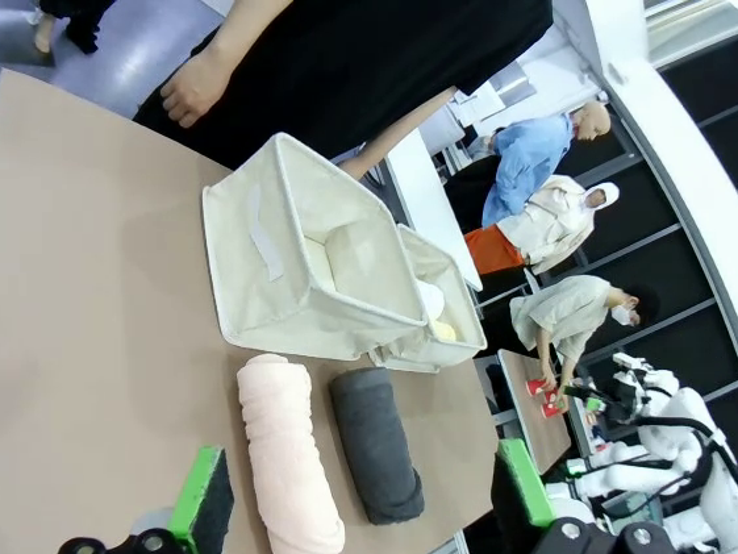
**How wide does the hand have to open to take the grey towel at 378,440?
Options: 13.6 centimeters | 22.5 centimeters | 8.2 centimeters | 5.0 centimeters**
8.2 centimeters

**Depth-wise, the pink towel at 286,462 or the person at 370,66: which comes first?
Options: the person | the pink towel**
the pink towel

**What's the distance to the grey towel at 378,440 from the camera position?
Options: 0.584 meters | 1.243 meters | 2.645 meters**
0.584 meters

